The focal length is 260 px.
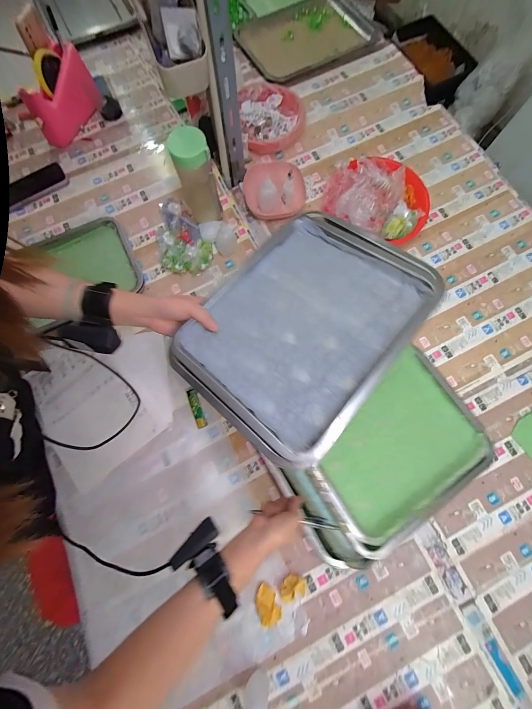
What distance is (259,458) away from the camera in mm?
522

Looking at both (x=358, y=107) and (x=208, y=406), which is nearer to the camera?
(x=208, y=406)

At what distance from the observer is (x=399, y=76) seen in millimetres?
729

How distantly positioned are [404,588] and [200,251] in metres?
0.78

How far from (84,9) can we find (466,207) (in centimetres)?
148.2

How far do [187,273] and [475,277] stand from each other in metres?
0.67

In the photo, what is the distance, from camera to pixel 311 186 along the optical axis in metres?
0.67

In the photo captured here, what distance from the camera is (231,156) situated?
627mm

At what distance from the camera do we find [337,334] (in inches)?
14.52

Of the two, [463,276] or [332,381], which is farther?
[463,276]

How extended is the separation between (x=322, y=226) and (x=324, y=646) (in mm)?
716

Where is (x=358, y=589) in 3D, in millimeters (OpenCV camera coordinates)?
(166, 422, 476)

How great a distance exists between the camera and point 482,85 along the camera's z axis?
4.518ft

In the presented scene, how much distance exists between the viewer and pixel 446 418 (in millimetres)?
491

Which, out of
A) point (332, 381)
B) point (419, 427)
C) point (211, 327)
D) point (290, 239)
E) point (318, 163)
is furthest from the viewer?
point (318, 163)

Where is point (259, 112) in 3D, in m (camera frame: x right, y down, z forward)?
(-0.018, -0.640, 0.699)

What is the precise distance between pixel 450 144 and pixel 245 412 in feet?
2.92

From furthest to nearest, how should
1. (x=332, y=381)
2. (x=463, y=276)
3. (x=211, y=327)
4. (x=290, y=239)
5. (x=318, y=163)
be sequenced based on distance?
(x=318, y=163), (x=463, y=276), (x=290, y=239), (x=211, y=327), (x=332, y=381)

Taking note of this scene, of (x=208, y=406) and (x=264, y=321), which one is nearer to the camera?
(x=264, y=321)

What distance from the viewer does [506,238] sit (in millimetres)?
634

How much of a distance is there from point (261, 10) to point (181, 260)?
90.3 centimetres

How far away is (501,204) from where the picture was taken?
2.137 feet

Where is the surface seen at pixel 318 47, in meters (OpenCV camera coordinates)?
(0.165, -0.962, 0.830)
